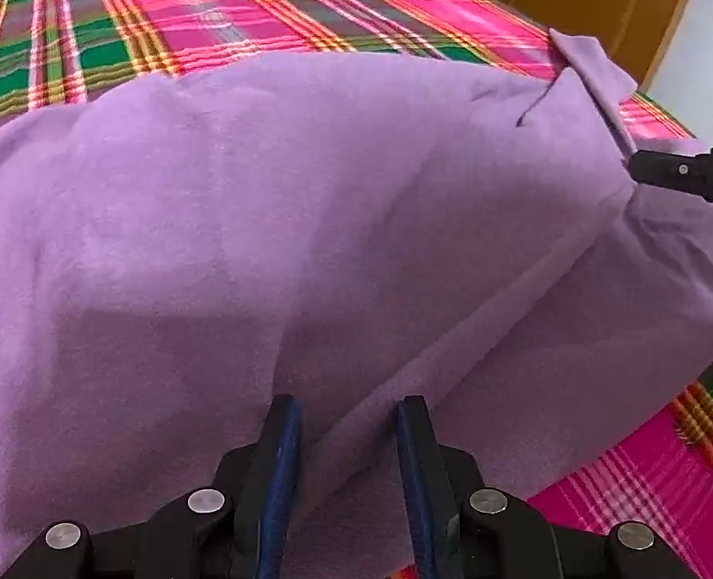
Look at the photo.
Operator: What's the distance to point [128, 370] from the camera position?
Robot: I'd say 114 millimetres.
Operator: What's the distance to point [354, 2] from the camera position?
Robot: I'd say 416 millimetres.
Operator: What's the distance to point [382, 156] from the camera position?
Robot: I'd say 174 millimetres.
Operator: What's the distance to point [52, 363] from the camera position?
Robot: I'd say 111 millimetres.
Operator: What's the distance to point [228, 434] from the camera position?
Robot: I'd say 118 millimetres.
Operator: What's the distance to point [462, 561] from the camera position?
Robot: I'd say 68 millimetres.
